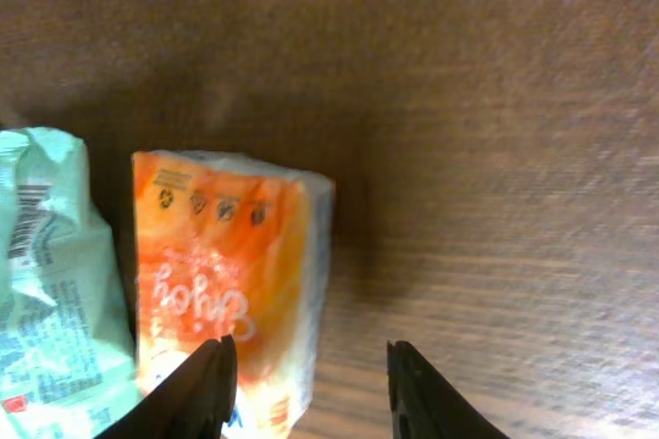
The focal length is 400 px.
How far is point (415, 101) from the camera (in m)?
0.100
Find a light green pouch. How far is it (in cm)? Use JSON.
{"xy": [25, 357], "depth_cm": 11.7}
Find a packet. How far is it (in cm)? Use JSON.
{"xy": [233, 212], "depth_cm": 9.3}
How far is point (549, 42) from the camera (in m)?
0.088
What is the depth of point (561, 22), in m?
0.087
